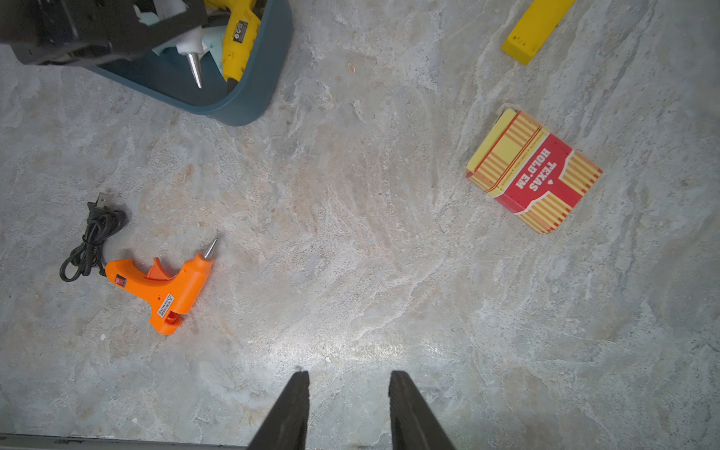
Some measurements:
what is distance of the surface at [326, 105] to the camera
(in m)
0.283 meters
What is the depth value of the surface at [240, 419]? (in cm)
30.9 centimeters
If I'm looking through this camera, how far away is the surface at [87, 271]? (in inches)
12.6 inches
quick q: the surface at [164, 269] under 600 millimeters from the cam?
yes
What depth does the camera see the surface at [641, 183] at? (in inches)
9.5 inches
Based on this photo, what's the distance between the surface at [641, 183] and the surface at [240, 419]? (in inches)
19.3 inches
